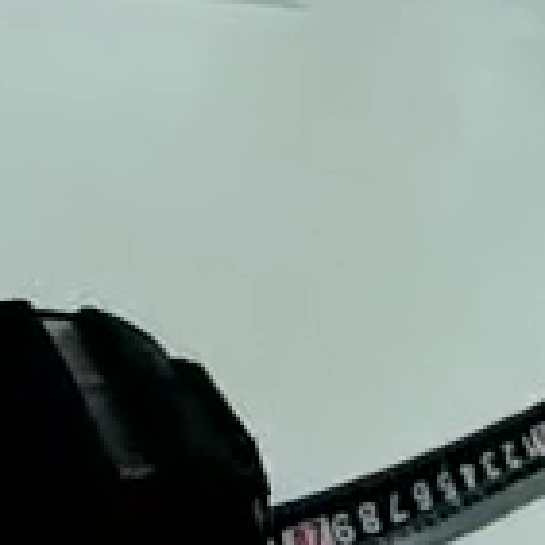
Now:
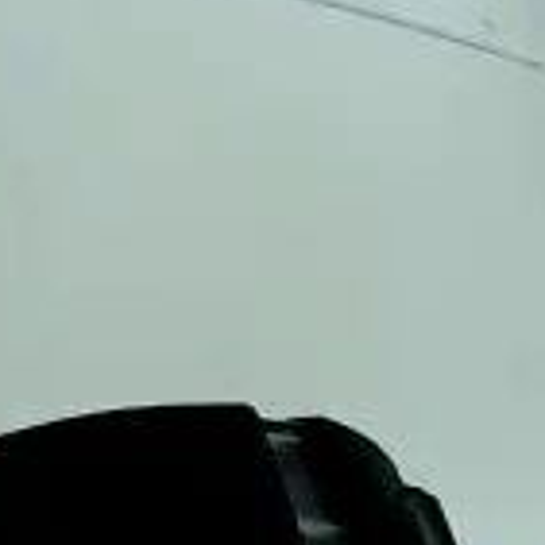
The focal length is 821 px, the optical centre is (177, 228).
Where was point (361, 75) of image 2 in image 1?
[138, 49]
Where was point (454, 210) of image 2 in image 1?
[245, 154]
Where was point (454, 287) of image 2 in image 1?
[257, 222]
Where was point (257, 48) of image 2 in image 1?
[34, 43]
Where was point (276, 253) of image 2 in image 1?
[81, 223]
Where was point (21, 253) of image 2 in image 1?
out of view
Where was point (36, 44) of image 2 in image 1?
out of view
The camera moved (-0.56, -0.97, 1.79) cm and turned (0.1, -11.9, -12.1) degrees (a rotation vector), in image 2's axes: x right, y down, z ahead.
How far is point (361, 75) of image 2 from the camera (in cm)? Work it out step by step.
Same point in image 1: (138, 49)
Lens distortion: too large to triangulate
Depth: about 40.7 cm
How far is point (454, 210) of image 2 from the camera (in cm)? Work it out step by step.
Same point in image 1: (245, 154)
Lens distortion: too large to triangulate
Depth: about 32.9 cm
